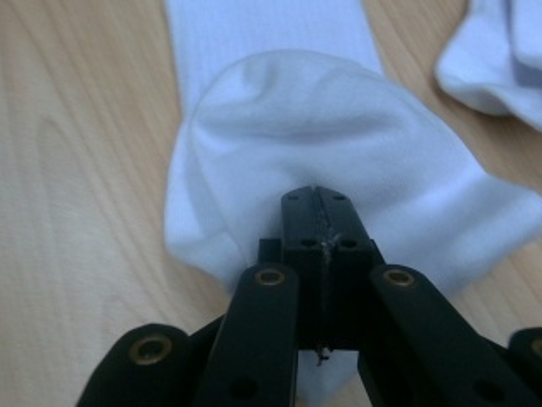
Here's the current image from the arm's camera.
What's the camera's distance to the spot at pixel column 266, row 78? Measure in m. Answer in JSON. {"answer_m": 0.098}
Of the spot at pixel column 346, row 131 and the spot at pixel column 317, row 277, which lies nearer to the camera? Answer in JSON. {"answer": "spot at pixel column 317, row 277"}
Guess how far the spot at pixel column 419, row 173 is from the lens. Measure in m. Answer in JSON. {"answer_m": 0.098}
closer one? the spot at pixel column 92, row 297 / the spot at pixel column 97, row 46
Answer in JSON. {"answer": "spot at pixel column 92, row 297"}
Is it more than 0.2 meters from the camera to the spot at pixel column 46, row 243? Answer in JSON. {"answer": false}
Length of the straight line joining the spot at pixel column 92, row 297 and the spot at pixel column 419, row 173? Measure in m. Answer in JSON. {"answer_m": 0.096}
